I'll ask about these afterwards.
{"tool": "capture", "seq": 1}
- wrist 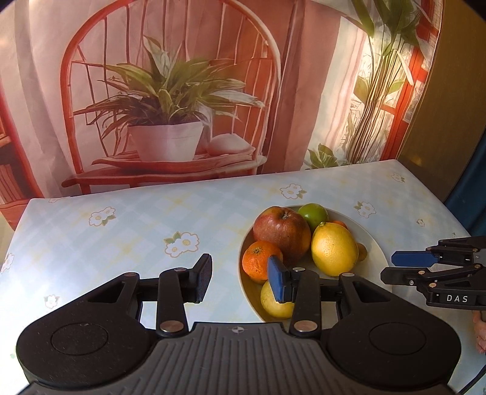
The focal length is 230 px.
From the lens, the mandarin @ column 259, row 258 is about 190mm away.
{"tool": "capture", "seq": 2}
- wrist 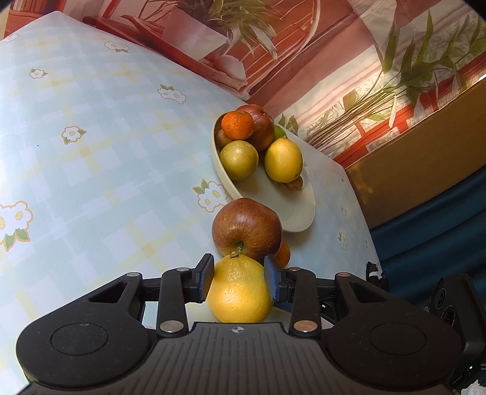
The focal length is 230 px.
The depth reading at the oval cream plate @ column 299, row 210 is 307mm.
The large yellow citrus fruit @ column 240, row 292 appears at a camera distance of 133mm.
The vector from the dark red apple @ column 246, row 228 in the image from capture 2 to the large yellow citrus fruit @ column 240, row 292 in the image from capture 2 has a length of 54mm.
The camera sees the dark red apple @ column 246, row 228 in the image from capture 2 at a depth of 173mm.
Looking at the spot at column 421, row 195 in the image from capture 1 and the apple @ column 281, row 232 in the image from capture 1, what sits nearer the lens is the apple @ column 281, row 232 in the image from capture 1.
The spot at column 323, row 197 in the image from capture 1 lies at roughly 342mm from the camera.
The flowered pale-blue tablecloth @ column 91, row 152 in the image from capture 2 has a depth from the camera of 159mm.
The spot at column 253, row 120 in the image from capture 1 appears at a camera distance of 395mm.
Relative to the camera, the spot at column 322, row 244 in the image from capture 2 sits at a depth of 330mm.
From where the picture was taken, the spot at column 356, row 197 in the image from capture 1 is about 351mm away.
